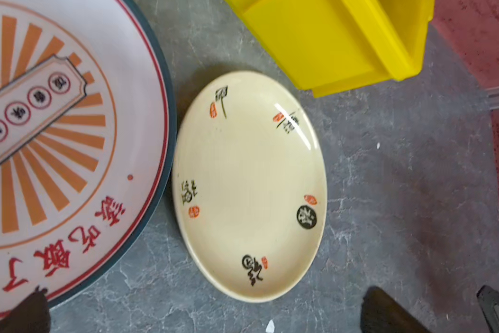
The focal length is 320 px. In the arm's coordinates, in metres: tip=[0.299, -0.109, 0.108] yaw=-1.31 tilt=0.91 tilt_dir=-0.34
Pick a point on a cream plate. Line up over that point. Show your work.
Cream plate: pixel (248, 157)
Where the gripper would land: (105, 270)
Error right in the image ≈ 0.114 m
Error up in the image ≈ 0.064 m
Image right, in the arm's axes = (cos(yaw), sin(yaw)) = (cos(-1.31), sin(-1.31)) = (0.258, -0.966)
Image up, in the arm's axes = (-sin(yaw), cos(yaw)) = (0.966, 0.258)
Move = error right · image right + error up · image up = 0.114 · (0.258, -0.966) + 0.064 · (0.966, 0.258) = (0.091, -0.094) m
Target = tip + move = (0.299, -0.109) + (0.091, -0.094) = (0.390, -0.203) m
Distance to move = √(0.091² + (-0.094)²) = 0.131 m
Already lined up (within 0.02 m)? 0.131 ≥ 0.02, so no
